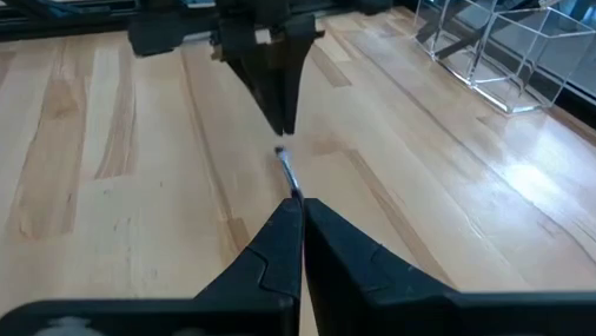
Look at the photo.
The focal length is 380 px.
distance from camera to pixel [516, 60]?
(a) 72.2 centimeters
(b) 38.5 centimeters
(b) 38.5 centimeters
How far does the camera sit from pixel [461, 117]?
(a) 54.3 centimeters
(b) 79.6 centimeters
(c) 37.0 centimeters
(c) 37.0 centimeters
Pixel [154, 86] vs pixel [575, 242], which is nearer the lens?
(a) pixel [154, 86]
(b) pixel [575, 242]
(b) pixel [575, 242]
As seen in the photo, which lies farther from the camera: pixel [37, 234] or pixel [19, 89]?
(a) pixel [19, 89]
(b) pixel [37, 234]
(a) pixel [19, 89]
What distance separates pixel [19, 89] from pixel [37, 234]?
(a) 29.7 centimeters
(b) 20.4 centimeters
(b) 20.4 centimeters
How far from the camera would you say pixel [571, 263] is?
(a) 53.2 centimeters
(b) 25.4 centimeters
(b) 25.4 centimeters
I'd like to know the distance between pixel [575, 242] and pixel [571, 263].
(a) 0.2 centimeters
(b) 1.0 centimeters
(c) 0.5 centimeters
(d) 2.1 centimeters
(d) 2.1 centimeters
